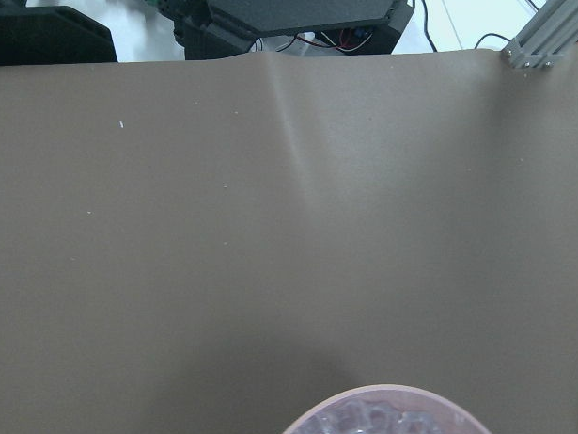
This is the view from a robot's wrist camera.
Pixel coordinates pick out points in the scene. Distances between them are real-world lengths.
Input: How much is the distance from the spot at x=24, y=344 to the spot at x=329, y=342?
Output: Best guess: 24.5 cm.
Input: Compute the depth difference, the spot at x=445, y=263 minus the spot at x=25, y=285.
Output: Approximately 8.4 cm.
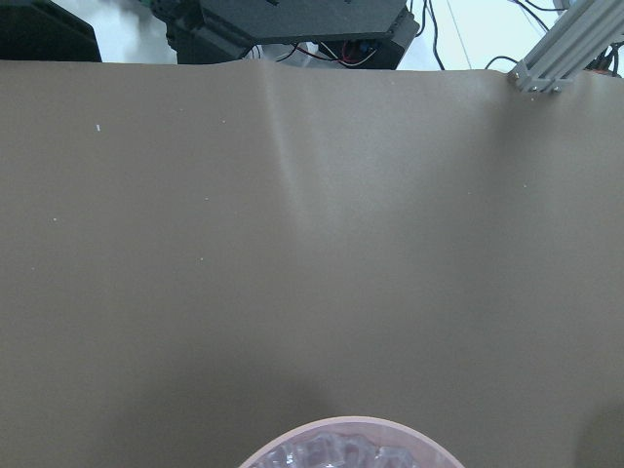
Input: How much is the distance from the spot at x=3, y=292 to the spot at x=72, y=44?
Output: Best guess: 22.5 cm.
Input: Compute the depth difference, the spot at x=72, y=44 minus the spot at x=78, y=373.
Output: Approximately 10.4 cm.
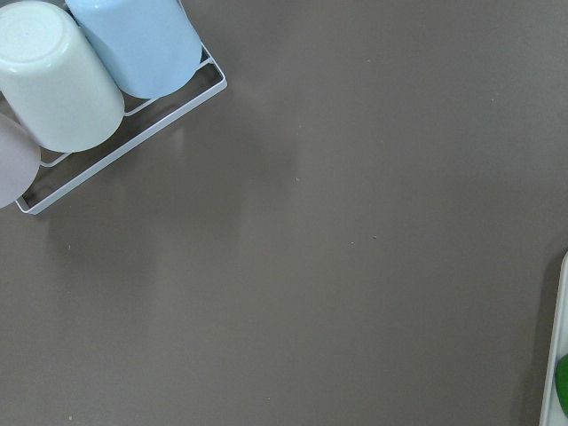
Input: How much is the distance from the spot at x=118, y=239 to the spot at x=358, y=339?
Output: Best guess: 23.3 cm.
